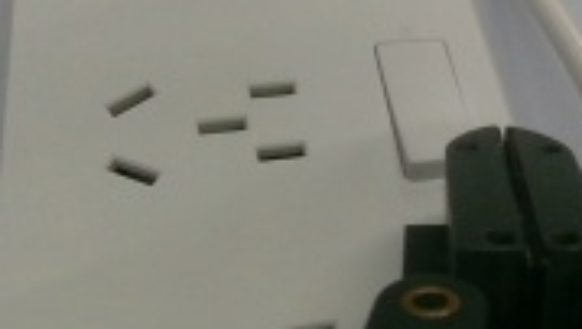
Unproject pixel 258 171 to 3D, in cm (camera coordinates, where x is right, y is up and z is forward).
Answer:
(-0.5, -0.1, 11.8)

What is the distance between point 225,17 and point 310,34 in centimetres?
1.6

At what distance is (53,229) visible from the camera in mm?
114

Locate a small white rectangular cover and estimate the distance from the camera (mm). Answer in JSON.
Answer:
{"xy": [421, 105], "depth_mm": 123}

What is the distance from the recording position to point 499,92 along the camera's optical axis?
0.126 metres

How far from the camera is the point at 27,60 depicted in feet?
0.425

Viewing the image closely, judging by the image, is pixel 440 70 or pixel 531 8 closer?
pixel 440 70

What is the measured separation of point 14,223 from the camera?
115 millimetres

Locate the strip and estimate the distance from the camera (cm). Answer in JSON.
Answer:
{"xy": [144, 200], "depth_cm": 11.6}

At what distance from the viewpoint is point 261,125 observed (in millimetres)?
123

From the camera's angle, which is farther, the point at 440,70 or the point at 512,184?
the point at 440,70

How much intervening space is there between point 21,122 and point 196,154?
0.093 ft

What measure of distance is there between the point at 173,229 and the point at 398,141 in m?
0.039

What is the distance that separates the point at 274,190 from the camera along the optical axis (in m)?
0.116

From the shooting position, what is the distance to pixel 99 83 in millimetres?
127

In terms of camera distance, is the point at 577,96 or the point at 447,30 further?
the point at 577,96

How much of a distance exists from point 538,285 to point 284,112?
6.2cm

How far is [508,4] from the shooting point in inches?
6.73

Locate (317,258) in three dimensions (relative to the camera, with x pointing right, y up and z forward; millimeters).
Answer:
(4, -14, 110)
